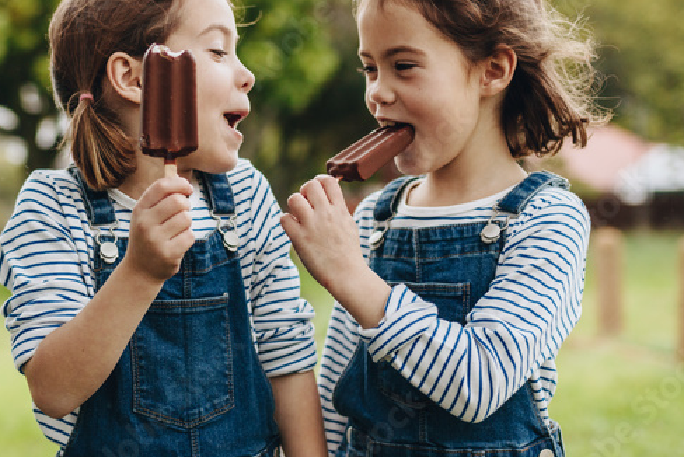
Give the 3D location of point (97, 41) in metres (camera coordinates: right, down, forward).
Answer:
(-0.47, -0.36, 1.60)

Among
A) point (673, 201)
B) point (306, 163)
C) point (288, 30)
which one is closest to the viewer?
point (288, 30)

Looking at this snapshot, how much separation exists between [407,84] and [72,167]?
0.67 m

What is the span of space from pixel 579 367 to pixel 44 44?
7460mm

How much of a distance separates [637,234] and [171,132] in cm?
2493

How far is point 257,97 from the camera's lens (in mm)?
12254

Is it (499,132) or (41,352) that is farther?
(499,132)

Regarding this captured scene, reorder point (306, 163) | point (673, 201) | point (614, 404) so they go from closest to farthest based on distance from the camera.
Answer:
1. point (614, 404)
2. point (306, 163)
3. point (673, 201)

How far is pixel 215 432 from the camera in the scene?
154cm

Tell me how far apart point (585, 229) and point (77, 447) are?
103 centimetres

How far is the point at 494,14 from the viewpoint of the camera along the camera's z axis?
1719 mm

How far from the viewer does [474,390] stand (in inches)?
57.1

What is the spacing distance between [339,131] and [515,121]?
51.0 ft

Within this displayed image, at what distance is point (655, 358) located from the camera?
325 inches

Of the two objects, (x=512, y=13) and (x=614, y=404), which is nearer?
(x=512, y=13)

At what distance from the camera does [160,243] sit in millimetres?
1291

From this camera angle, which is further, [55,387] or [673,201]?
[673,201]

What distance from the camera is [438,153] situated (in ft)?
5.59

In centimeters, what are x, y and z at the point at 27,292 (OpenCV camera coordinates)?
(-54, 11, 142)

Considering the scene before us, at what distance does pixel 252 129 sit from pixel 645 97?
45.4 ft

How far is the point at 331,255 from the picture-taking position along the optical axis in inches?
58.5

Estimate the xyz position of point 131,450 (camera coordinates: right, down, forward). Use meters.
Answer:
(-0.37, 0.39, 1.47)

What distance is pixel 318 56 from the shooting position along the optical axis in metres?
12.3
